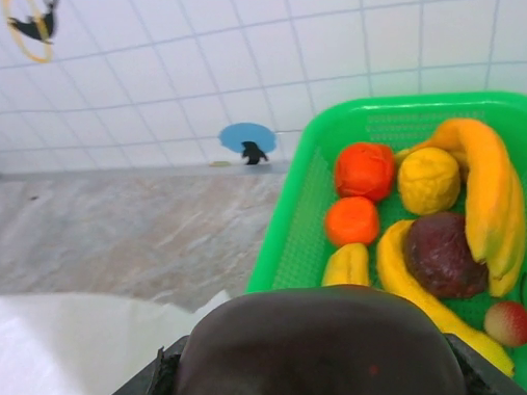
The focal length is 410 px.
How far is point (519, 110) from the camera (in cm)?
42.0
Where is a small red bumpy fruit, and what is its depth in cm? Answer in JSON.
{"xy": [508, 325], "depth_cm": 33.0}
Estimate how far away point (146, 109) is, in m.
0.600
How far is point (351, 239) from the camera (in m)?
0.427
